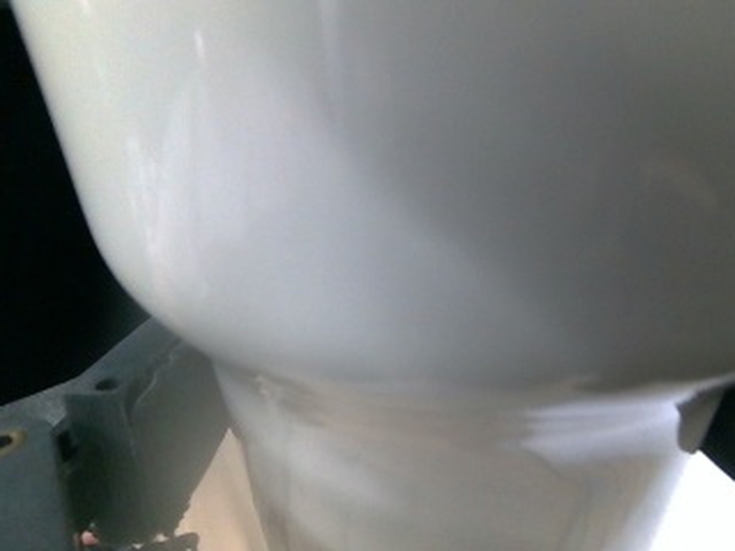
In this image, the depth of the spot at pixel column 111, row 490 is roughly 7 centimetres.
The depth of the spot at pixel column 104, row 492 is 7 centimetres.
The camera's distance to the spot at pixel column 159, row 430 comes out to 7 centimetres.
The spot at pixel column 141, row 382 lies at roughly 7 centimetres from the camera.
Measured from the camera, the spot at pixel column 150, row 490 is 7 centimetres away.
The spot at pixel column 122, row 416 appears at a camera distance of 7 centimetres.
